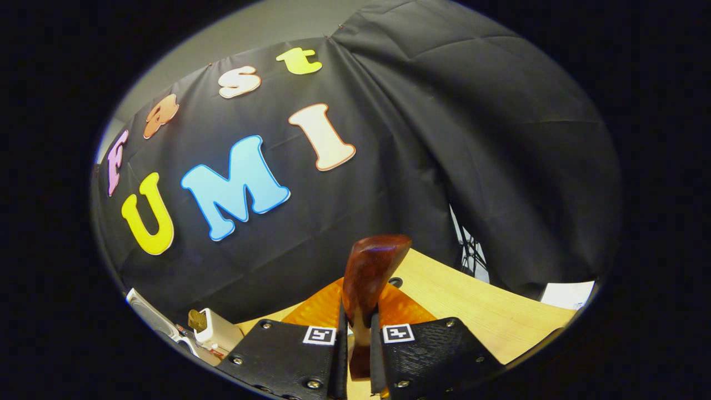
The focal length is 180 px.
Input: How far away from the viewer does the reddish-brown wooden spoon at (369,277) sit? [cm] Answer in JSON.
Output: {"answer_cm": 7.6}
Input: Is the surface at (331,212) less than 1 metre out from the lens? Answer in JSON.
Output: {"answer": true}
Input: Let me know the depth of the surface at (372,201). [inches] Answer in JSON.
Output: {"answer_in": 26.7}
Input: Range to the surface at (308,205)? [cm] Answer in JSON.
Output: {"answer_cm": 60.4}
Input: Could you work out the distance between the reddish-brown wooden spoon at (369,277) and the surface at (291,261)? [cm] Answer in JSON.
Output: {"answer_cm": 58.9}
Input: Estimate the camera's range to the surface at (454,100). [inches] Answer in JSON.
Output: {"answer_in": 18.8}
